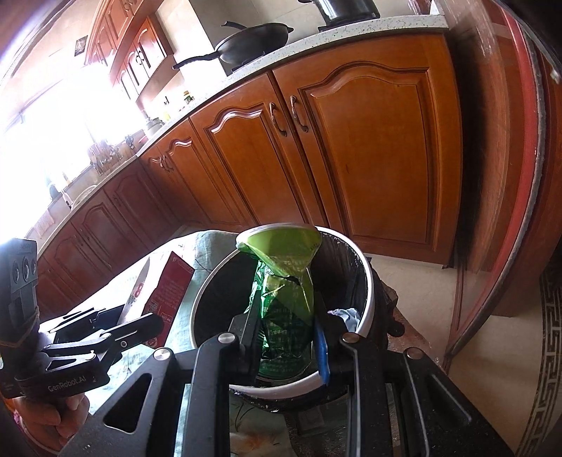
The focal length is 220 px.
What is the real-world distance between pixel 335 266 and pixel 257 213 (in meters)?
0.721

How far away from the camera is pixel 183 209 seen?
138.7cm

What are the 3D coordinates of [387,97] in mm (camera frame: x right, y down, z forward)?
(223, -313, 358)

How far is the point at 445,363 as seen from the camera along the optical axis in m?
0.388

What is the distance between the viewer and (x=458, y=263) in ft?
1.933

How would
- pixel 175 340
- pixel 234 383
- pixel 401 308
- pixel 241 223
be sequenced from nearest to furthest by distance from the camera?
pixel 234 383 → pixel 175 340 → pixel 401 308 → pixel 241 223

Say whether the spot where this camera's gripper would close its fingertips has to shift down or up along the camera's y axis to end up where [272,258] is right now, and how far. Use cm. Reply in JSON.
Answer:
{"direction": "up", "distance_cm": 2.8}

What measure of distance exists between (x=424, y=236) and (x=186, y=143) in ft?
3.325

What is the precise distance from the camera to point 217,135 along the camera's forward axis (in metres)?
0.710

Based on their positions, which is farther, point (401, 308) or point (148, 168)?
point (148, 168)

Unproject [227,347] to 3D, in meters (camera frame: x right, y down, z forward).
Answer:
(-0.022, 0.041, 0.073)

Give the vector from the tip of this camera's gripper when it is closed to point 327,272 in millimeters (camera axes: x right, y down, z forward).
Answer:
(54, 6, 152)

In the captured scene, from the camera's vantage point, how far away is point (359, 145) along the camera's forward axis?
1.602 ft

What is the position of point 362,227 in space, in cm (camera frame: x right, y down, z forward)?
(25.6, -4.2, 69.0)

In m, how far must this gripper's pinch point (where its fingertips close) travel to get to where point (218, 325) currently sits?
0.152

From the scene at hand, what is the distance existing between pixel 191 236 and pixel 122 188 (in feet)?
4.242

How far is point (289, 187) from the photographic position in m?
0.728

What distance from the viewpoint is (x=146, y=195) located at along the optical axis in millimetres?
1350

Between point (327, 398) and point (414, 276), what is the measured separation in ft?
2.072

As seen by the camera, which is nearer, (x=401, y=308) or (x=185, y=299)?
(x=185, y=299)

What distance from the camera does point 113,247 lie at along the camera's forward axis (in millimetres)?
1208

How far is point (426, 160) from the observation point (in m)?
0.411

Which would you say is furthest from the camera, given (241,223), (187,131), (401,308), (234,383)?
(241,223)

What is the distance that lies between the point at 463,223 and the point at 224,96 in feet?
2.882

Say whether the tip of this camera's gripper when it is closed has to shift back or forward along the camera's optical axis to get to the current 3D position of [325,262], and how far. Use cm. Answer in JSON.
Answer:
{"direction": "forward", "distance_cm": 14.6}

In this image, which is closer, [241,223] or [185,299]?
[185,299]

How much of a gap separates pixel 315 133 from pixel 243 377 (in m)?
0.580
